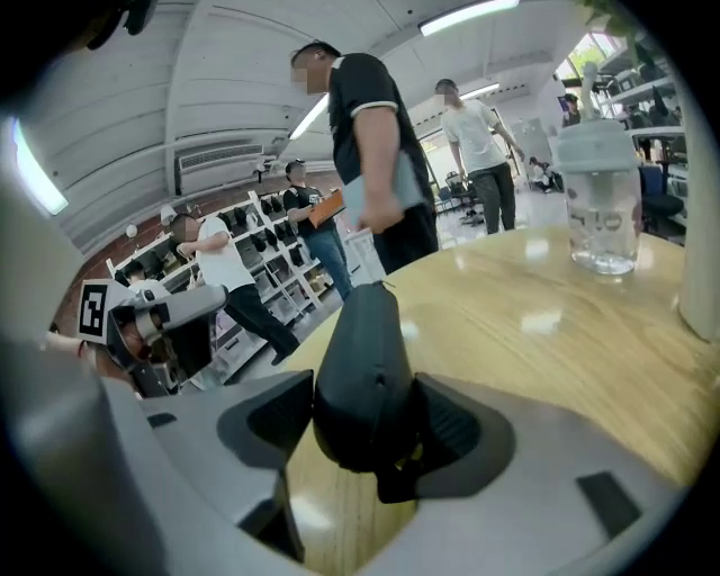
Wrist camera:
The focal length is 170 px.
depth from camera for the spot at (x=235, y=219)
1.893m
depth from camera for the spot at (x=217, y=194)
2.109m
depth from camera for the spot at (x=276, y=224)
2.338m
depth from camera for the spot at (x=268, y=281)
2.201m
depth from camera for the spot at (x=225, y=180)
2.126m
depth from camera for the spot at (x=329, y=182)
4.171m
